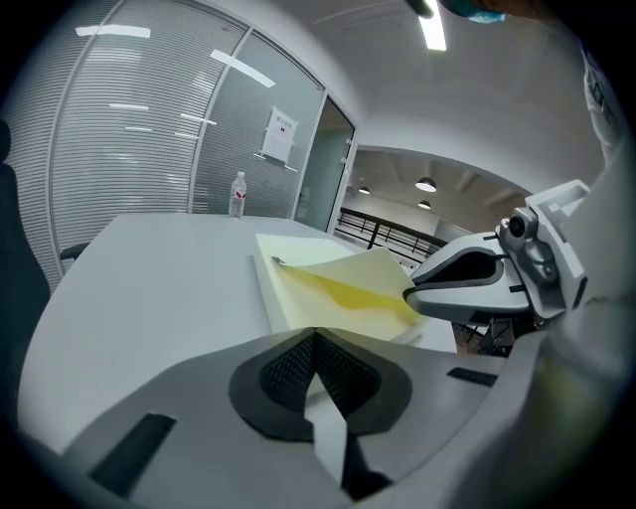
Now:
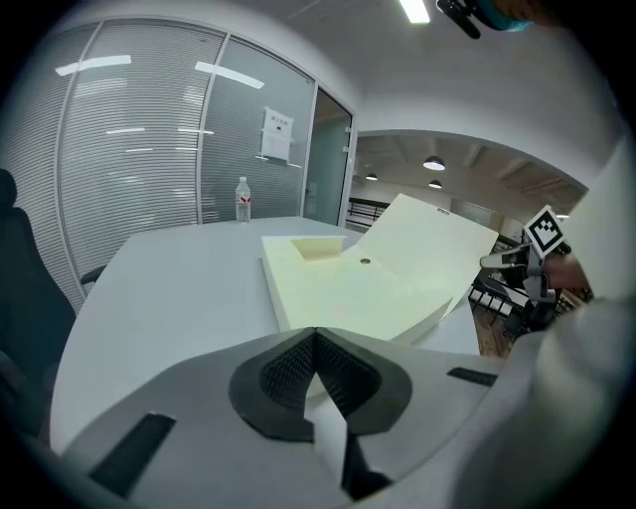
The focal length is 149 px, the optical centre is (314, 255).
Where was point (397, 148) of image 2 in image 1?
[393, 166]
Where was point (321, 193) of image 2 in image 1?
[314, 199]
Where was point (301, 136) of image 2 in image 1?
[303, 141]
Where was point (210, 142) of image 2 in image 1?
[212, 132]
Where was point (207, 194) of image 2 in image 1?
[200, 184]
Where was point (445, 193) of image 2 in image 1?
[433, 214]
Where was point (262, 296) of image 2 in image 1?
[254, 295]
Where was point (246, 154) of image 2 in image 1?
[246, 150]
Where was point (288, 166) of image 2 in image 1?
[286, 168]
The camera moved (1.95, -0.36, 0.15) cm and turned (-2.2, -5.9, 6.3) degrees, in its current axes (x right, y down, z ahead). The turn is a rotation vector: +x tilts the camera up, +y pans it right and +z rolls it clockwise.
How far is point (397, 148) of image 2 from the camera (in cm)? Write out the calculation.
In image 1: (393, 166)
Lens distortion: too large to triangulate
Estimated depth ≈ 323.9 cm
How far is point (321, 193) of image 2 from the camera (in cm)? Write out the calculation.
In image 1: (314, 199)
Lens distortion: small
Without the rotation = (314, 199) rotated by (2.2, 5.9, -6.3) degrees = (323, 192)
Parallax in x = 323 − 321 = 2 px, too small to triangulate
Estimated depth ≈ 212.3 cm
